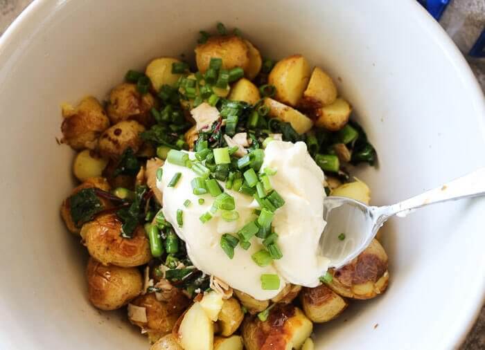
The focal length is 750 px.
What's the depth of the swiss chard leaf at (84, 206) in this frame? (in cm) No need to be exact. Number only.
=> 45
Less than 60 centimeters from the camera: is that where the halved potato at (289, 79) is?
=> Yep.
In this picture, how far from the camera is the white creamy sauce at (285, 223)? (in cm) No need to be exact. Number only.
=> 41
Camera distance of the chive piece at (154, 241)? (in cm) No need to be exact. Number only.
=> 44
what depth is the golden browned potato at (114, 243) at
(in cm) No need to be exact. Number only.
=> 43
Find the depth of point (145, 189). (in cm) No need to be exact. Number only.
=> 46
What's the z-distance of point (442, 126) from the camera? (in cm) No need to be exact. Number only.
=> 42
